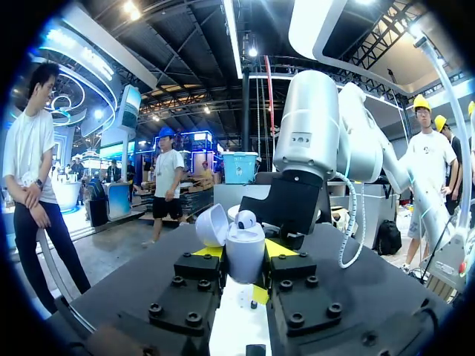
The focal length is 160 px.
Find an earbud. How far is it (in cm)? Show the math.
Pixel: (245, 218)
Opposite edges: (235, 219), (255, 219)
Apparent span = 255 - 235 = 20 px
Real span ~ 1.4 cm
Distance from the camera = focal length * real span / apparent span = 160 * 1.4 / 20 = 11.2 cm
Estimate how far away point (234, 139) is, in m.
6.219
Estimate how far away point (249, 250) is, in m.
0.089
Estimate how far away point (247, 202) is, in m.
0.217
